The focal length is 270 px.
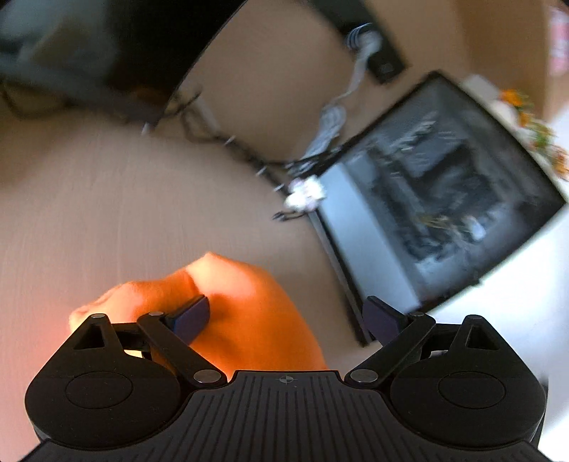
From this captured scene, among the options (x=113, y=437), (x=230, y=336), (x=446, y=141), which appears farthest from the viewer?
(x=446, y=141)

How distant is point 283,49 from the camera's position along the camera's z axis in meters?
0.341

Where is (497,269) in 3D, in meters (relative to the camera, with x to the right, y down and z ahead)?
(0.297, 0.045, 0.287)

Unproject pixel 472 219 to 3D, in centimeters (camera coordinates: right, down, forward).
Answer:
(27.7, -2.7, 32.5)

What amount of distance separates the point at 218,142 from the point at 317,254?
26.1 cm

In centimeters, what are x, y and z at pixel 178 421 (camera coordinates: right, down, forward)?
(-2.3, 4.0, 4.5)

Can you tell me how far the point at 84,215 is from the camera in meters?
0.187

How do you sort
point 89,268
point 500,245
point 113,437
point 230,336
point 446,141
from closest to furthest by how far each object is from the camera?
point 113,437, point 230,336, point 89,268, point 500,245, point 446,141

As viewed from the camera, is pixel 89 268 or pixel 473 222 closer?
pixel 89 268

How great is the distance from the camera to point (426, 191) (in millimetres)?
380

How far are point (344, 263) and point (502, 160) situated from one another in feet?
1.064

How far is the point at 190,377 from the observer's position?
0.205 ft

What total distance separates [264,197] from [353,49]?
308 mm

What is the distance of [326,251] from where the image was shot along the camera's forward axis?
0.499 meters

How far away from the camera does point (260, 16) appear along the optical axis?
0.280 metres

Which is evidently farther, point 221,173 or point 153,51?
point 221,173

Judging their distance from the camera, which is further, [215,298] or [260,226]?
[260,226]

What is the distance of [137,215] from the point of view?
235 millimetres

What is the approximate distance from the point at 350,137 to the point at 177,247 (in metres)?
0.423

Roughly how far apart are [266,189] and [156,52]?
335 mm

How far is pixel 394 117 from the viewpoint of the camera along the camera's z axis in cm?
42.7

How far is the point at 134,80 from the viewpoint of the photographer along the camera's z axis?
15.2 centimetres

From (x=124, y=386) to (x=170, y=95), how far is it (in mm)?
202
